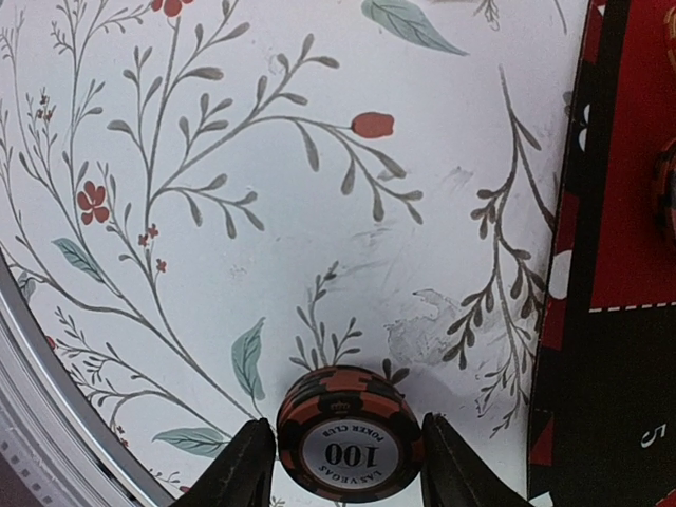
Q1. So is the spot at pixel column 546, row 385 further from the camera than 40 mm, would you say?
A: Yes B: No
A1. A

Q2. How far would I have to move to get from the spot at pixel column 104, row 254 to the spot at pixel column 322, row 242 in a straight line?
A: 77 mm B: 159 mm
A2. A

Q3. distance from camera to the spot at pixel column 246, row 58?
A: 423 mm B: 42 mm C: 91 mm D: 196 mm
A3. C

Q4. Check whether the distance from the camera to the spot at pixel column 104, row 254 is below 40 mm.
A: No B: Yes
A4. A

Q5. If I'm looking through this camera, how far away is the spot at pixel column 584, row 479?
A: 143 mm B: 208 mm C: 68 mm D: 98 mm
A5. D

